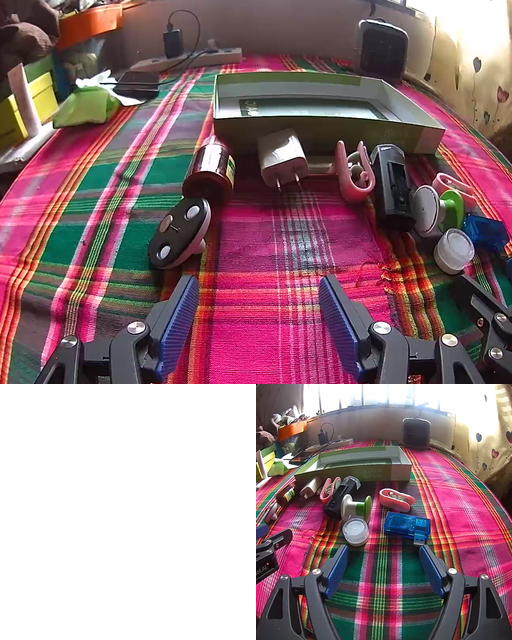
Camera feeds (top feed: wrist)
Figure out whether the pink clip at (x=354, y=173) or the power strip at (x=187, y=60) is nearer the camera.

the pink clip

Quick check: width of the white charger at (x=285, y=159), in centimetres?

roughly 3.2 cm

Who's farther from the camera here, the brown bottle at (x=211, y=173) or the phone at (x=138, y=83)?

the phone

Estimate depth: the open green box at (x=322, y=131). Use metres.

roughly 0.191 m

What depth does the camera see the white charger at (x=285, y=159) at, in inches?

roughly 6.4 in

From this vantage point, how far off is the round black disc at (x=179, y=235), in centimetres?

roughly 12.4 cm

